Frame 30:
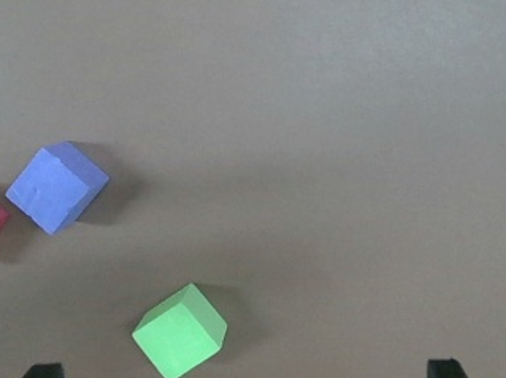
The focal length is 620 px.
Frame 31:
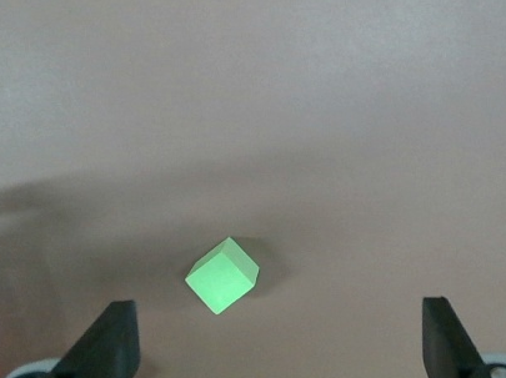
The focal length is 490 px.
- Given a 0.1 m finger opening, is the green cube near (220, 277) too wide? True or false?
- false
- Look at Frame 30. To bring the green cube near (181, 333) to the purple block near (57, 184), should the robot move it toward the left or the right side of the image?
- left
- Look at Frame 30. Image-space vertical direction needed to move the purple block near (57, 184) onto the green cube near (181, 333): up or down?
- down
